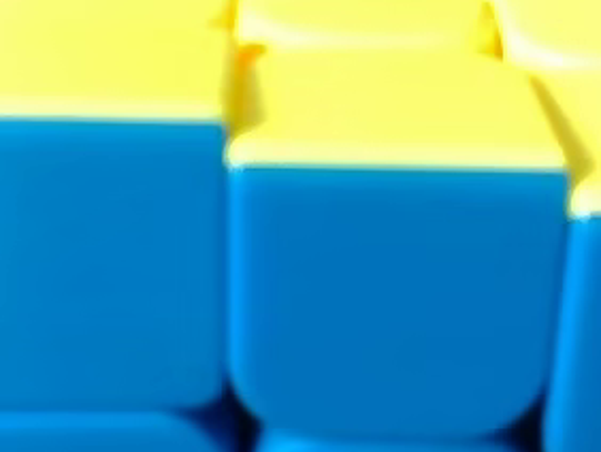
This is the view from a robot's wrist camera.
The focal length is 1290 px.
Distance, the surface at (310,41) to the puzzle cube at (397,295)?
About 0.021 m.
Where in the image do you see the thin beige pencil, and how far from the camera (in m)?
Not in frame.
